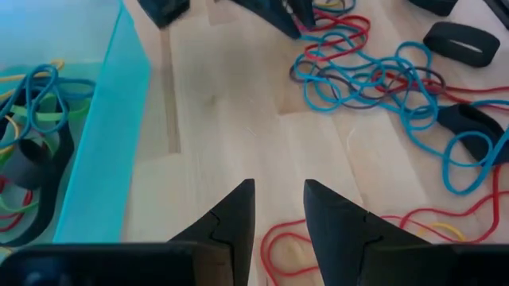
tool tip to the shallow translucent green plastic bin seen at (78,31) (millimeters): 249
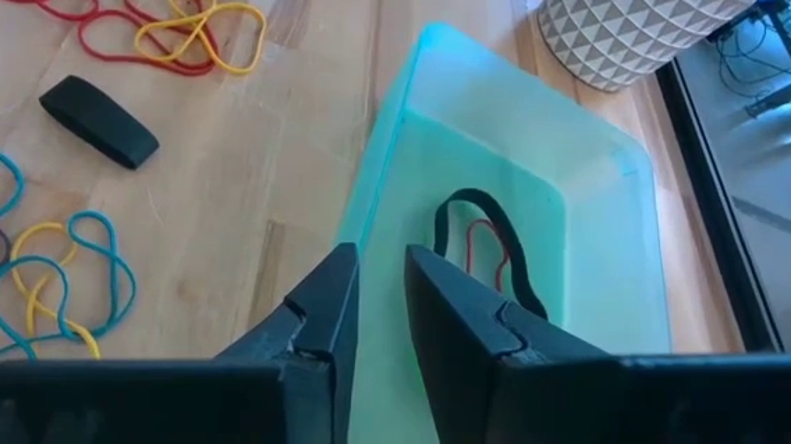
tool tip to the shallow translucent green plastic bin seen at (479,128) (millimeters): 255
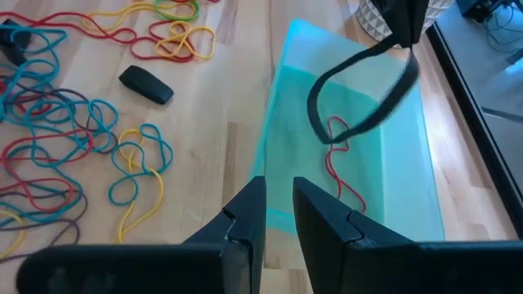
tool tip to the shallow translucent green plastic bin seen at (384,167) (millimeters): 280
